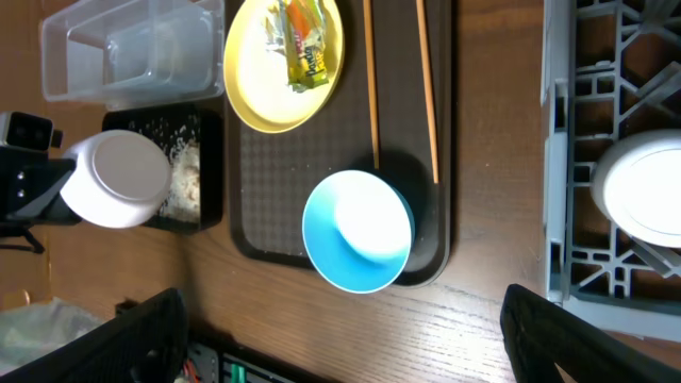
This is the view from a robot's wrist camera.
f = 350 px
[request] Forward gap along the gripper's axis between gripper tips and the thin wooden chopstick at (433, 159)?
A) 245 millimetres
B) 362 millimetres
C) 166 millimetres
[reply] A
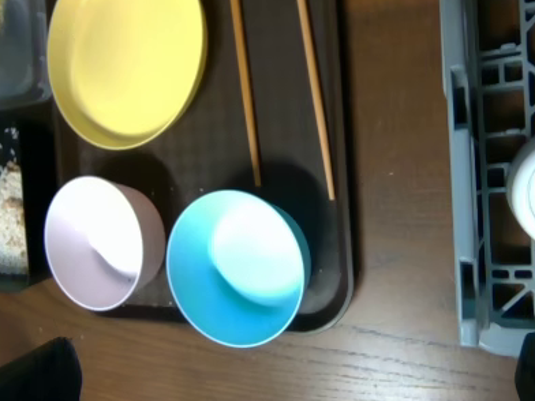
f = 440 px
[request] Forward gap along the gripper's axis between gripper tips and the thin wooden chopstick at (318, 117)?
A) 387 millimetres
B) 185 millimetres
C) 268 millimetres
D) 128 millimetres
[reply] C
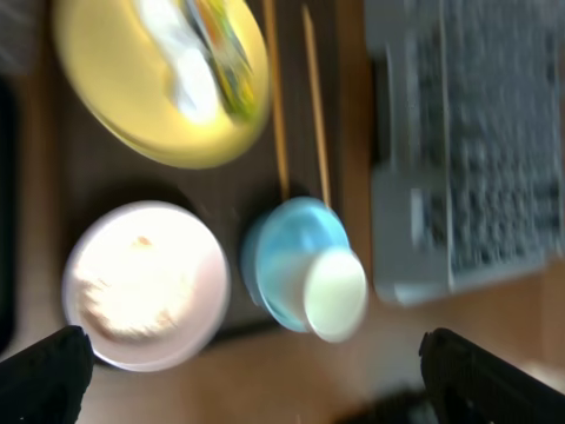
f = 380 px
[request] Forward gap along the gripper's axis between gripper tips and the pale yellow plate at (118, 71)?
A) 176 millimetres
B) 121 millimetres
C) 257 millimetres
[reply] C
